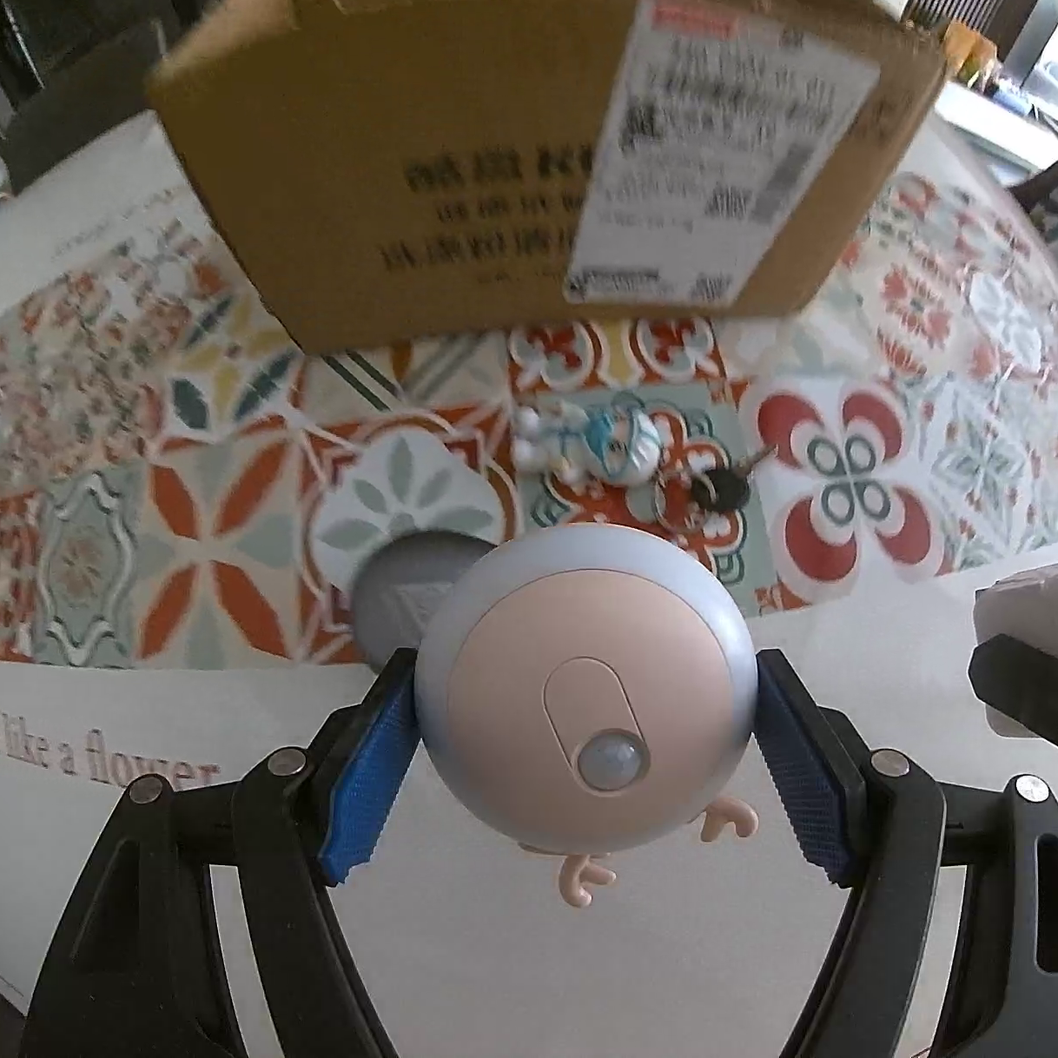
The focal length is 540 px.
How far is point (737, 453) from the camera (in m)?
0.209
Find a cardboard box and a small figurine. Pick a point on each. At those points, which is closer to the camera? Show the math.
Cardboard box: pixel (393, 118), depth ~ 10.5 cm
Small figurine: pixel (605, 444), depth ~ 17.9 cm
Compare the depths: 10.5 < 17.9
Closer: cardboard box
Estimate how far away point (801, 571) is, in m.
0.196
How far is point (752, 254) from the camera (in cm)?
18.2
